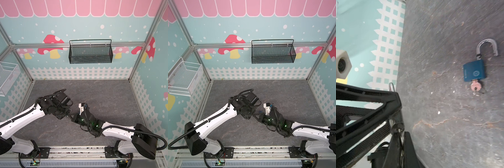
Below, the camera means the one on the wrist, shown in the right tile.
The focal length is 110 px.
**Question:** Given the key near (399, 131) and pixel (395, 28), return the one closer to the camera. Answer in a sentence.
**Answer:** Weighing the key near (399, 131) against pixel (395, 28) for camera distance, the nearer is the key near (399, 131).

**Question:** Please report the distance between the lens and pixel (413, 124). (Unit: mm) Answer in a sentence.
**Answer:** The camera is separated from pixel (413, 124) by 408 millimetres.

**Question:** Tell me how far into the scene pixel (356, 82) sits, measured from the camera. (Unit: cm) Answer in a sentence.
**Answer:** The depth of pixel (356, 82) is 54.1 centimetres.

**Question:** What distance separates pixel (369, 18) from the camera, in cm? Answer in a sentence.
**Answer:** Relative to the camera, pixel (369, 18) sits at a depth of 56.5 centimetres.

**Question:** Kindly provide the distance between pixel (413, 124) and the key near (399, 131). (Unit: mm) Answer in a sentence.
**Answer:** The real-world distance between pixel (413, 124) and the key near (399, 131) is approximately 330 millimetres.

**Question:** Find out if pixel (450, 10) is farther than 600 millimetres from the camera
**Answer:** no

